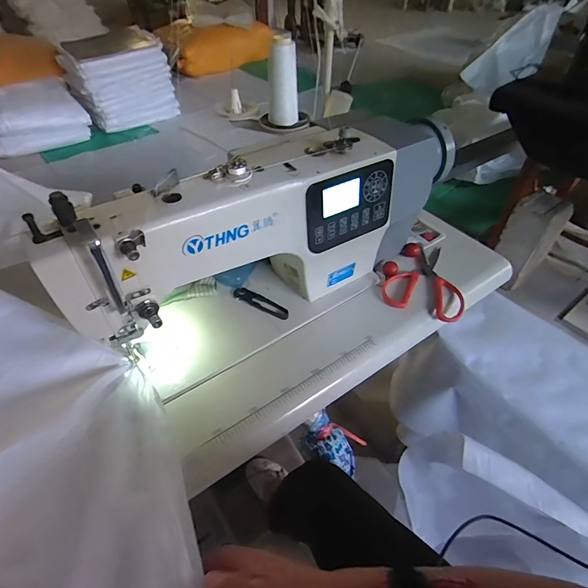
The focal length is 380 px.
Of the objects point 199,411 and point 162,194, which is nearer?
point 162,194

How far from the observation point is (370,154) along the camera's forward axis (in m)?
0.53

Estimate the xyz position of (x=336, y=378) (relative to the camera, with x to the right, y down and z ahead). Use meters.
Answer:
(0.060, 0.119, 0.542)

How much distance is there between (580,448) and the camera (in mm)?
700

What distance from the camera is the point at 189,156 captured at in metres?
2.55

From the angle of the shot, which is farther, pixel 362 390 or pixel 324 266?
pixel 362 390

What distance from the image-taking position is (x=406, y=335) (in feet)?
1.98

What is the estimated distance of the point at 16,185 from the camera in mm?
1157

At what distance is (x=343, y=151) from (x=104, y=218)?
0.31 metres

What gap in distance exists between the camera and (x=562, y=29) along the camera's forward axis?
1.37m

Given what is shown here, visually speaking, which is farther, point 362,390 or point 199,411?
point 362,390

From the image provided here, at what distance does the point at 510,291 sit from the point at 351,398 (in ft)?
3.21

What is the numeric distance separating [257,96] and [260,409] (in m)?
0.78

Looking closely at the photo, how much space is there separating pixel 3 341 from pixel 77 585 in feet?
0.94

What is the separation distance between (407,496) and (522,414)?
1.226ft

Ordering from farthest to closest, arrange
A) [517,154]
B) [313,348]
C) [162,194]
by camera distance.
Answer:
[517,154]
[313,348]
[162,194]

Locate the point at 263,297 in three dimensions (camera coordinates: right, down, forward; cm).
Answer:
(-5.0, 0.7, 62.9)

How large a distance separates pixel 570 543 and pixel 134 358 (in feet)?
2.65

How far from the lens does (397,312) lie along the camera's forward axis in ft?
2.02

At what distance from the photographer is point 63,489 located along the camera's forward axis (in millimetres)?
399

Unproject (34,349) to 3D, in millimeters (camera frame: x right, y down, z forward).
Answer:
(-326, 70, 482)

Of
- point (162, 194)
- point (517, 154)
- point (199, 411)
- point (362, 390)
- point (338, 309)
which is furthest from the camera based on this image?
point (517, 154)

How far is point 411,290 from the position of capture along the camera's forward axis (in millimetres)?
644
